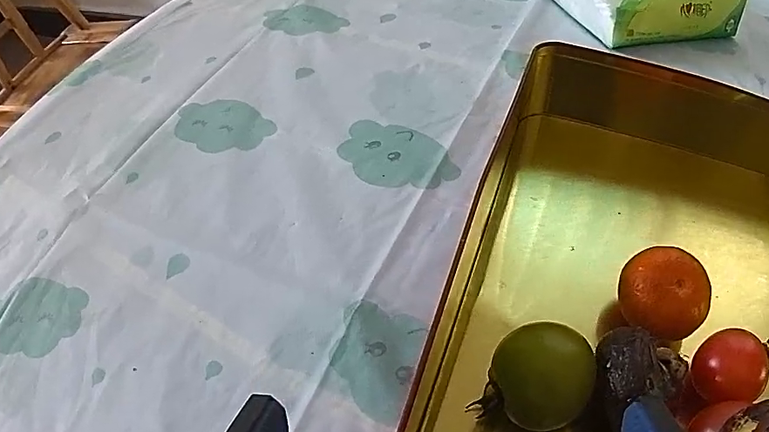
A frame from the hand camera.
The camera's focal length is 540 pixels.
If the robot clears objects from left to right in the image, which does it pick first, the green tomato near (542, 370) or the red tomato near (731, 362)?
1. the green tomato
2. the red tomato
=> 1
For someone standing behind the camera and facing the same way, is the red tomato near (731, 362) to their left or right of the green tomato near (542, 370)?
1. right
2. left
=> 1
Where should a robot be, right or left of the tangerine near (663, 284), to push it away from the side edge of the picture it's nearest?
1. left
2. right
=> 2
